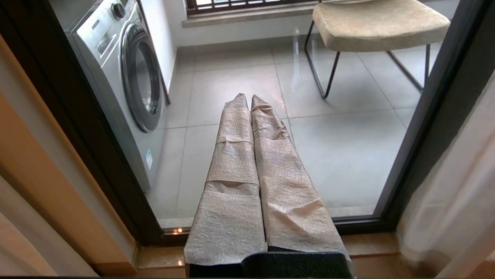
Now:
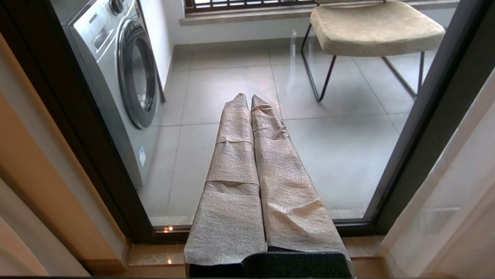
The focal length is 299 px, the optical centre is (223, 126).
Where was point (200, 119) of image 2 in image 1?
[206, 120]
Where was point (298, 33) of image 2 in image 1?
[301, 31]
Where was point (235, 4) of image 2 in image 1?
[236, 4]
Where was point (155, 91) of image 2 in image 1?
[160, 93]
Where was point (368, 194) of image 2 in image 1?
[377, 190]
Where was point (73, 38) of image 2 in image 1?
[76, 45]
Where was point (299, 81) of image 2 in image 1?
[304, 79]
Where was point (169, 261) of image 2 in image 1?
[179, 263]
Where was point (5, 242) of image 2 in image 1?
[16, 248]
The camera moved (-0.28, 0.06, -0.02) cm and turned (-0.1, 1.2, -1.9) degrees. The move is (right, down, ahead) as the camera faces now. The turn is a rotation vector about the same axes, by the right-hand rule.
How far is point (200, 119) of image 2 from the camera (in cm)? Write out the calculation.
Same point in image 1: (206, 120)
Lens distortion: small
Corrected for the turn = (206, 120) rotated by (0.1, -1.2, 1.9) degrees = (200, 119)
Parallax in x = 200 - 200 = 0 px, too small to triangulate
Estimated depth ~ 161.7 cm
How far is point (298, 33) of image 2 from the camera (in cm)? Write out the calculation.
Same point in image 1: (301, 31)
Lens distortion: small
Corrected for the turn = (301, 31) rotated by (0.1, -1.2, 1.9) degrees = (297, 33)
Parallax in x = 297 - 298 = -1 px, too small to triangulate
Estimated depth ~ 194.0 cm
